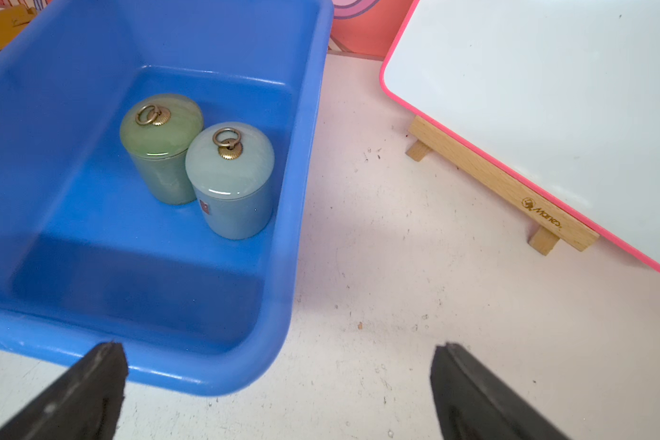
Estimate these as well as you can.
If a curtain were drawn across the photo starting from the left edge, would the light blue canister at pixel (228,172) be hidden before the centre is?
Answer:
Yes
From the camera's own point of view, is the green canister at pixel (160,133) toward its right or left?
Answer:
Left
